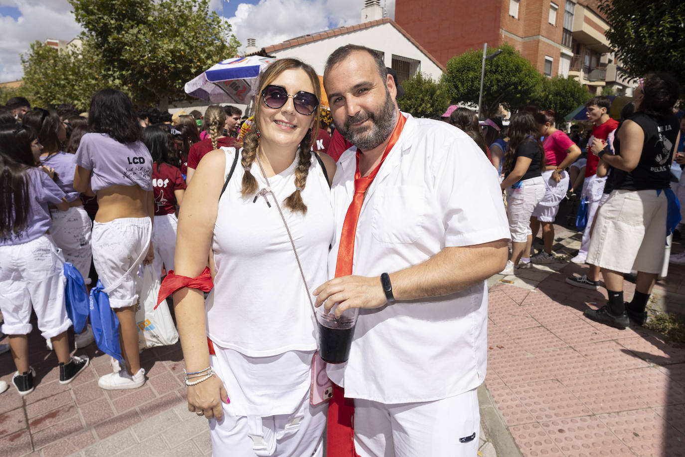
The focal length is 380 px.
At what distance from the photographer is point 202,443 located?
2.55 meters

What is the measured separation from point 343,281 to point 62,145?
13.8 feet

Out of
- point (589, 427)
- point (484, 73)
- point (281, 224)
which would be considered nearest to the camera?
point (281, 224)

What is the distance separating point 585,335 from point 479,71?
23822 millimetres

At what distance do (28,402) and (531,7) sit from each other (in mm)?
35652

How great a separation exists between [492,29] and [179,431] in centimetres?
3126

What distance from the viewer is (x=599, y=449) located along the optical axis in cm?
235

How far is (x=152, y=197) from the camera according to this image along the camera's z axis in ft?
11.0

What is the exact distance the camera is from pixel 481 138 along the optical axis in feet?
15.4

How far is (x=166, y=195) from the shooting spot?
4125 millimetres

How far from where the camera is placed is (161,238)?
4.03m

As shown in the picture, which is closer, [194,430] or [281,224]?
[281,224]

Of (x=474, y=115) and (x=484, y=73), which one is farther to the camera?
(x=484, y=73)

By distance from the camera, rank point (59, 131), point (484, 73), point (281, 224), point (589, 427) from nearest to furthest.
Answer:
point (281, 224) → point (589, 427) → point (59, 131) → point (484, 73)

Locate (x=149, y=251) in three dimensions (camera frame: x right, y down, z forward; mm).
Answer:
(-1685, 202, 3314)

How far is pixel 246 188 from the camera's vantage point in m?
1.50

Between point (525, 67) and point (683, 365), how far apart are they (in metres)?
25.5

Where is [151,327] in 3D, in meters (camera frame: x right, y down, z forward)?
(-1.62, 0.84, 3.23)

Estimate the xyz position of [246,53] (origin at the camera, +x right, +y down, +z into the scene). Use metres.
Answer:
(-5.72, -10.42, 22.67)

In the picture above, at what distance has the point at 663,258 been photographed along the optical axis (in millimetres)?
3637

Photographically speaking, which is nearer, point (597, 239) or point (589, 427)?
point (589, 427)

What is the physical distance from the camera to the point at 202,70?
54.4 ft

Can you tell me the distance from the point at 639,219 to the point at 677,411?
1.75 meters
